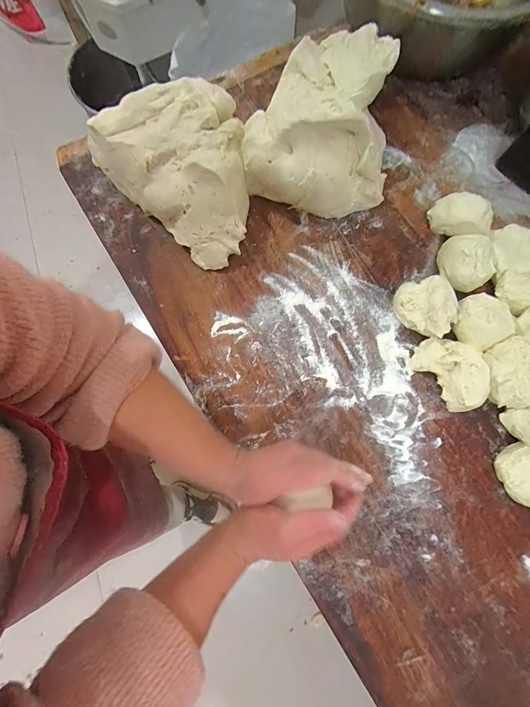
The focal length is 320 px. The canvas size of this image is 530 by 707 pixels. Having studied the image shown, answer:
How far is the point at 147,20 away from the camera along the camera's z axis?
615 millimetres

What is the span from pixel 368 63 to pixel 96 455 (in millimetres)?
720

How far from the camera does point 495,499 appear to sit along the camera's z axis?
0.381 m

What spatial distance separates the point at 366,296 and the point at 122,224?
353mm

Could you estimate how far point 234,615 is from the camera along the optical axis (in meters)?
1.044

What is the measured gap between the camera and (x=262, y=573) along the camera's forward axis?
1.075 meters

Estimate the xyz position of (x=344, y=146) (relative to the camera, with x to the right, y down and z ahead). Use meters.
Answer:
(0.093, -0.243, 0.375)

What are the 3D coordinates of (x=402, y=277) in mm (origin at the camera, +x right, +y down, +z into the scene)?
(191, -106, 441)

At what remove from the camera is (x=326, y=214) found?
44.3cm

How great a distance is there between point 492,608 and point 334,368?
0.318m

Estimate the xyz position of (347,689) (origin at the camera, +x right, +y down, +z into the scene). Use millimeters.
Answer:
(255, 1032, 979)

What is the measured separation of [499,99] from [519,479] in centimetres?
55.1

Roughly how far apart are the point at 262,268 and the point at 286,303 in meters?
0.059

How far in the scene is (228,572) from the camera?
281 millimetres

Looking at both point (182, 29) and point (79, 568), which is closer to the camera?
point (79, 568)

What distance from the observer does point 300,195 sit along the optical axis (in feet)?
1.383

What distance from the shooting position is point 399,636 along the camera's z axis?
34.8cm

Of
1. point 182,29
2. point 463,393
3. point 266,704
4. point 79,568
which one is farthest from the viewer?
point 266,704

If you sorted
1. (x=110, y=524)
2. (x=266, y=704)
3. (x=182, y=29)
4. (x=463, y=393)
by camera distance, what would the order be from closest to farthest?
(x=463, y=393) → (x=110, y=524) → (x=182, y=29) → (x=266, y=704)

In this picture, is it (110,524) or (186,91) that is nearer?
(186,91)

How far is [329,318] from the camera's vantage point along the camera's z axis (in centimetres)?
42.8

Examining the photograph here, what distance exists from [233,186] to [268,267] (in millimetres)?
107

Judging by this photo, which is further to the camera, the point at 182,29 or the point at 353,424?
the point at 182,29
